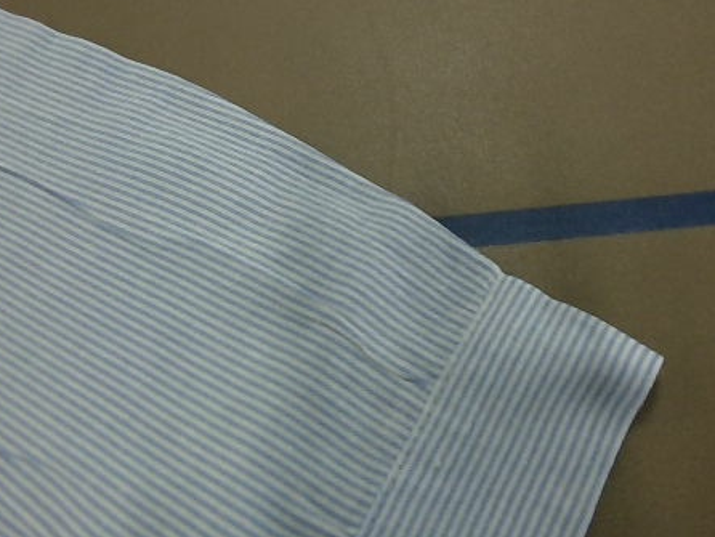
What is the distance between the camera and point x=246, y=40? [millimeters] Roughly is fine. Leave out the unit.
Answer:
237
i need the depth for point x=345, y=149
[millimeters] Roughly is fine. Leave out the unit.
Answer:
215
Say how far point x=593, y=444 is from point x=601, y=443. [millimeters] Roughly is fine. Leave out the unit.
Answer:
2
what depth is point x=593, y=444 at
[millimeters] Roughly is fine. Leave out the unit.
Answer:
173
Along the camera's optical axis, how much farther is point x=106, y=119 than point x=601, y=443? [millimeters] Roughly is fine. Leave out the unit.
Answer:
60
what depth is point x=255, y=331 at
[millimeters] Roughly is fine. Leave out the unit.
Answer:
198
